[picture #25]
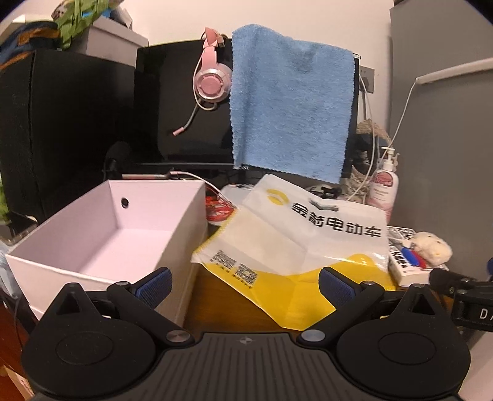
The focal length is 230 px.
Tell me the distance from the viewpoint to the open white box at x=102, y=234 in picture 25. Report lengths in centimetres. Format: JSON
{"value_cm": 40}
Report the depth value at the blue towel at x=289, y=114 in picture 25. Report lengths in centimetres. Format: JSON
{"value_cm": 52}
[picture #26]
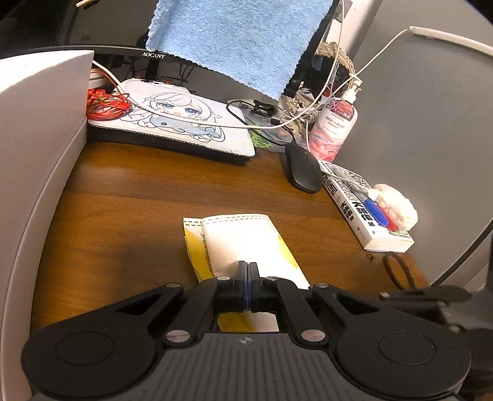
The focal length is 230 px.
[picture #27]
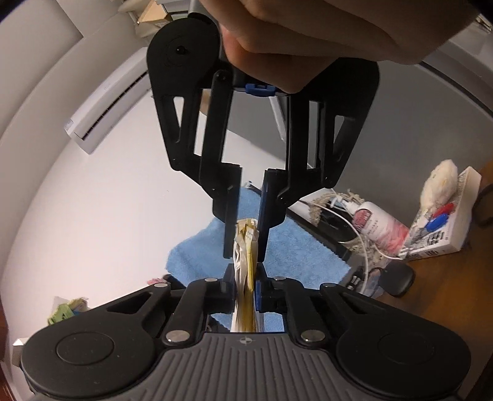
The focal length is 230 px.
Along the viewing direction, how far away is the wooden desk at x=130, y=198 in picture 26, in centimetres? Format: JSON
{"value_cm": 19}
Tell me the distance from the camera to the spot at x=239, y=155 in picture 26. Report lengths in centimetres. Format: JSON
{"value_cm": 27}
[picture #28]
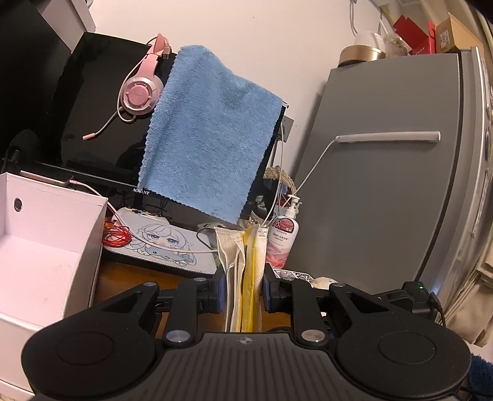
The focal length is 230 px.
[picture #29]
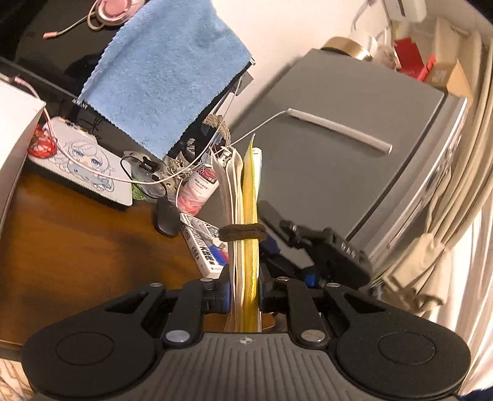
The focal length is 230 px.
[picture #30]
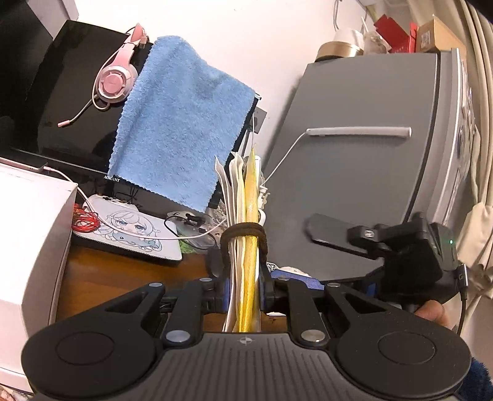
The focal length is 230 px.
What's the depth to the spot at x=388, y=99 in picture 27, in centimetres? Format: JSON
{"value_cm": 27}
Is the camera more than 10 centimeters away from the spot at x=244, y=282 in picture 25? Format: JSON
{"value": true}
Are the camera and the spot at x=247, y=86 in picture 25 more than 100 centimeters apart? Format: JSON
{"value": false}
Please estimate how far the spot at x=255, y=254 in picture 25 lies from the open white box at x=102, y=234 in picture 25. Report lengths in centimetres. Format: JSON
{"value_cm": 31}
